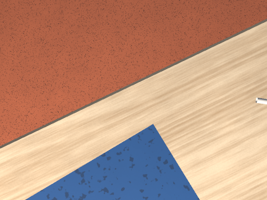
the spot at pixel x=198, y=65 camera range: 23.3 cm
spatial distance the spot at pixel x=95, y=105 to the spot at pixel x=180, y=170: 6.8 cm
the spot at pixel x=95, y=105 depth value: 22.5 cm
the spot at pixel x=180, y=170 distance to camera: 21.7 cm
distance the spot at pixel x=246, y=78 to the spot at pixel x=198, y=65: 3.3 cm
